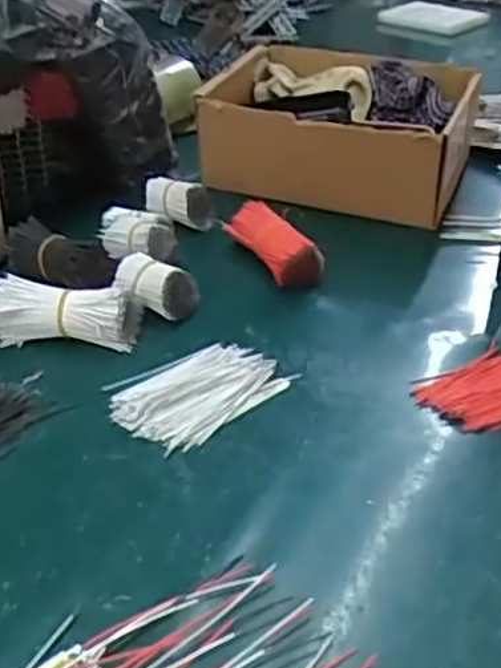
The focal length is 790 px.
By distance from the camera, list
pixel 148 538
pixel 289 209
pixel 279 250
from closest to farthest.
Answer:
pixel 148 538, pixel 279 250, pixel 289 209

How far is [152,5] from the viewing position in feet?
4.185

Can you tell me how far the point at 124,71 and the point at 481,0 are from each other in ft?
3.500

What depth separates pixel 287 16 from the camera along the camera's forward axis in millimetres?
1235

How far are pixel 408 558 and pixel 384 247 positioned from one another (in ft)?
1.044

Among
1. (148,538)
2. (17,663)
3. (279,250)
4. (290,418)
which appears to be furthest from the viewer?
(279,250)

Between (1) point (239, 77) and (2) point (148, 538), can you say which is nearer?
(2) point (148, 538)

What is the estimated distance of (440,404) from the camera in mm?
458

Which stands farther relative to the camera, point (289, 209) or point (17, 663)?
point (289, 209)

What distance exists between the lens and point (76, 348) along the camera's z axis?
510 millimetres

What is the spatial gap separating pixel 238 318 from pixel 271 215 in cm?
10.2

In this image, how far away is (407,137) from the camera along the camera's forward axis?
0.589 metres

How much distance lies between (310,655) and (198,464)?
12.6 centimetres

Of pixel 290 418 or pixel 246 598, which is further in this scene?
pixel 290 418

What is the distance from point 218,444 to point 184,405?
3.7 cm

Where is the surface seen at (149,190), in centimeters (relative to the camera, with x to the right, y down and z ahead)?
(-8.5, -12.1, 66.1)

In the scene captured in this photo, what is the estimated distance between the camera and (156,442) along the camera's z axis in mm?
438

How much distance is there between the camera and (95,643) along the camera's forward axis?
332 mm

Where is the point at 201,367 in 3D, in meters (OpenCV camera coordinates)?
(-0.030, 0.020, 0.485)

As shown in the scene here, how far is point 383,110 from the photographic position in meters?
0.708

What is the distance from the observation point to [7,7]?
56.1 centimetres

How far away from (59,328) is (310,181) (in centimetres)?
26.0

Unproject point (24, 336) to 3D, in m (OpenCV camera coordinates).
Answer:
(-0.146, 0.001, 0.513)
